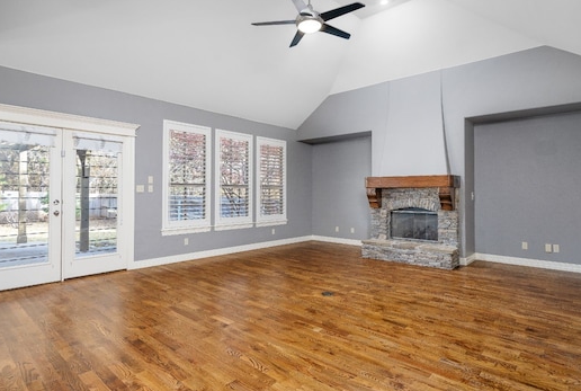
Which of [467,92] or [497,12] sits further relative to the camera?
[467,92]

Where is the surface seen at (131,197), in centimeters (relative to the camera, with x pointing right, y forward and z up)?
(-260, 519, -3)

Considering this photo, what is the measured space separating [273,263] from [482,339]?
357cm

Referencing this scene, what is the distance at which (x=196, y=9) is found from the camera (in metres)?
4.28

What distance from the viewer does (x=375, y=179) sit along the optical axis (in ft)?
20.9

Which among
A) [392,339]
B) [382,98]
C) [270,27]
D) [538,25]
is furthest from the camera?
[382,98]

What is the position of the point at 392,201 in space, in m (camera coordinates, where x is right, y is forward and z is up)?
(2.02, 6.44, -0.10)

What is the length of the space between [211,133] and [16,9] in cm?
327

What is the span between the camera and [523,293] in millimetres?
4026

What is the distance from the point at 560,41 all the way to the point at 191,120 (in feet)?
18.9

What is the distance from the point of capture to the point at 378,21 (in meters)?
5.49

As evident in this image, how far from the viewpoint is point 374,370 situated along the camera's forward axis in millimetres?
2281

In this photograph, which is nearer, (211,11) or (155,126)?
(211,11)

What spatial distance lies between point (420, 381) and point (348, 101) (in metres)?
5.95

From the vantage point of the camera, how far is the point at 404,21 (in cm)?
530

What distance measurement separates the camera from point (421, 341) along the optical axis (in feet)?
8.89

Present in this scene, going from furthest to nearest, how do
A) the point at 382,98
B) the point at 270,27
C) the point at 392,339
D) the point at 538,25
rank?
the point at 382,98
the point at 270,27
the point at 538,25
the point at 392,339

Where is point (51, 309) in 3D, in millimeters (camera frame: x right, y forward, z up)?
(-2569, 3432, -1215)

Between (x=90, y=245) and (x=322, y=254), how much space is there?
4.12m

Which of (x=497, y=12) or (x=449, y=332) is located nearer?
(x=449, y=332)

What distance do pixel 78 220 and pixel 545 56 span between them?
7328 millimetres

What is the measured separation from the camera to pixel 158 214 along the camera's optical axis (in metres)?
5.55

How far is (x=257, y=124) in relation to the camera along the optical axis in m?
7.16
